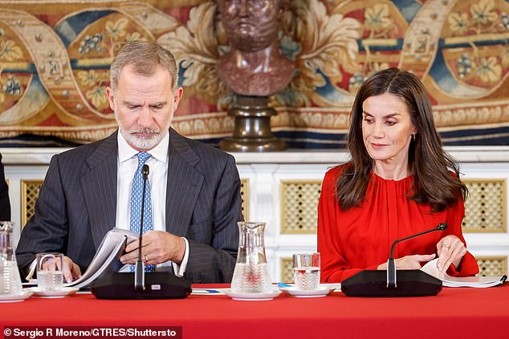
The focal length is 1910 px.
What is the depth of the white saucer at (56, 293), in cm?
504.7
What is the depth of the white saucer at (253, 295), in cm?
490.6
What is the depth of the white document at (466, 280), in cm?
560.9
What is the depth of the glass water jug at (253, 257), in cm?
497.3
